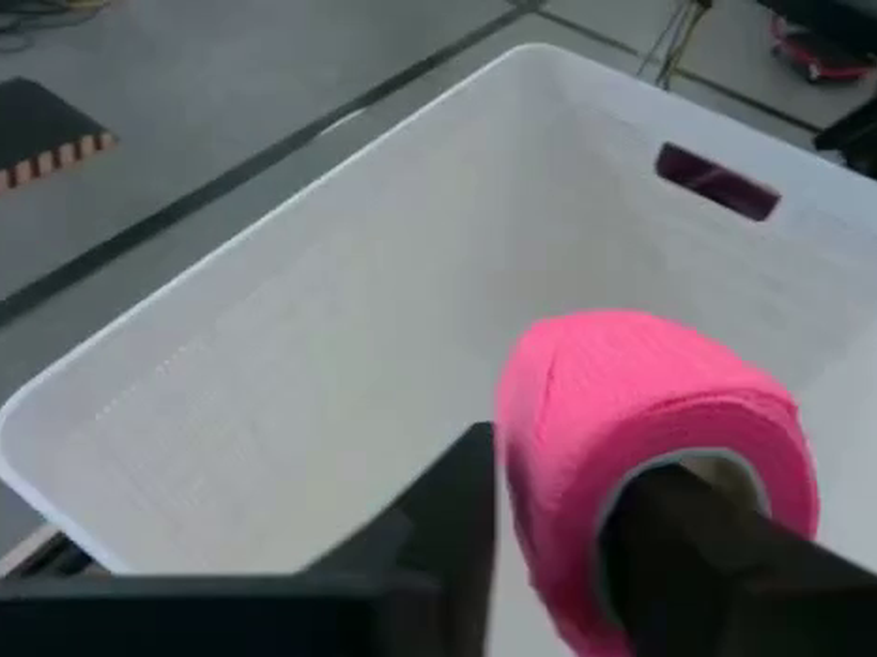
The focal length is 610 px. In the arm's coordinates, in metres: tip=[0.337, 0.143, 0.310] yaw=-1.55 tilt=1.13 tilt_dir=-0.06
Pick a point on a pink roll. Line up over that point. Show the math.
Pink roll: pixel (656, 442)
Going straight down, the gripper lands at: (547, 449)
Gap right in the image ≈ 0.009 m
Gap up in the image ≈ -0.015 m
Image right, in the arm's axes = (cos(yaw), sin(yaw)) = (cos(-1.55), sin(-1.55)) = (0.021, -1.000)
Image up, in the arm's axes = (-sin(yaw), cos(yaw)) = (1.000, 0.021)
Move = gap right × image right + gap up × image up = 0.009 × (0.021, -1.000) + (-0.015) × (1.000, 0.021) = (-0.015, -0.009) m
Target = tip + move = (0.337, 0.143) + (-0.015, -0.009) = (0.322, 0.134) m
Length of the move = √((-0.015)² + (-0.009)²) = 0.017 m
Lined up before moving (within 0.02 m)? 0.017 < 0.02, so yes
